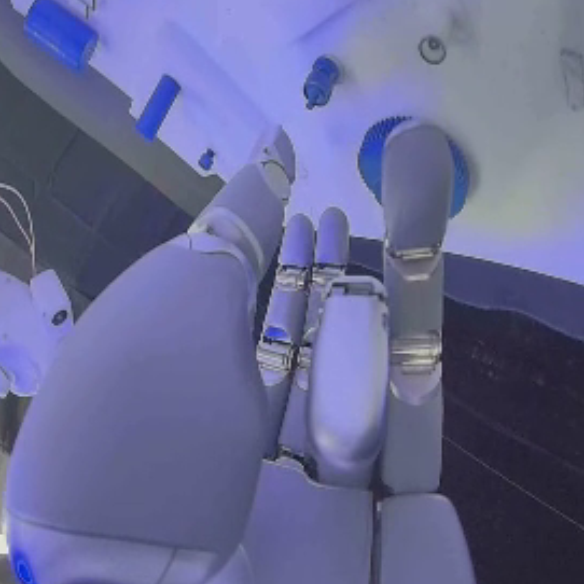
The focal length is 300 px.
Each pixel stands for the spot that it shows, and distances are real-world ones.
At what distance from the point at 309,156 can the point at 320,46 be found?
0.09 metres

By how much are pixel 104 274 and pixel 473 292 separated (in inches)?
47.43

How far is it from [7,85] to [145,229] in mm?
788

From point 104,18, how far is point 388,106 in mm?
207

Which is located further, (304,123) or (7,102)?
(7,102)

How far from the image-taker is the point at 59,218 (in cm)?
90.3

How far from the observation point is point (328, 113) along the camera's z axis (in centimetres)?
15.9

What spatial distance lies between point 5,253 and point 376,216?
1309 mm

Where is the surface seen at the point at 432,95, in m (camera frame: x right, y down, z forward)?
(0.065, -0.067, 0.113)

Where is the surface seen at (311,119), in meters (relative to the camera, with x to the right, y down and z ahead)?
(0.015, -0.085, 0.171)

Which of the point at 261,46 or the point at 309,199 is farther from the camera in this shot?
the point at 309,199

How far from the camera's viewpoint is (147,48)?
0.559ft

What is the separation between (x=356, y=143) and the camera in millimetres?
170

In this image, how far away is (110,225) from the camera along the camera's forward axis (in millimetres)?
997

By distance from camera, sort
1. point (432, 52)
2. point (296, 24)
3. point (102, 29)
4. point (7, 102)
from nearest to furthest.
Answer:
point (432, 52) < point (296, 24) < point (102, 29) < point (7, 102)

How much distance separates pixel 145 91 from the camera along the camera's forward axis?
22.1cm

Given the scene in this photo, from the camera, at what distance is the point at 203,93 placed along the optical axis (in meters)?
0.18

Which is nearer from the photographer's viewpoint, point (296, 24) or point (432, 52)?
point (432, 52)

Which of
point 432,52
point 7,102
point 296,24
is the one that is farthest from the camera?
point 7,102

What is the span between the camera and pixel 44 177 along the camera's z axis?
841 mm

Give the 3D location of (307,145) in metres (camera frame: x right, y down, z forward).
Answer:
(0.013, -0.082, 0.198)

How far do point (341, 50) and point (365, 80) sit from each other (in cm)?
1.7

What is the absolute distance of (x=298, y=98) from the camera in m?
0.16
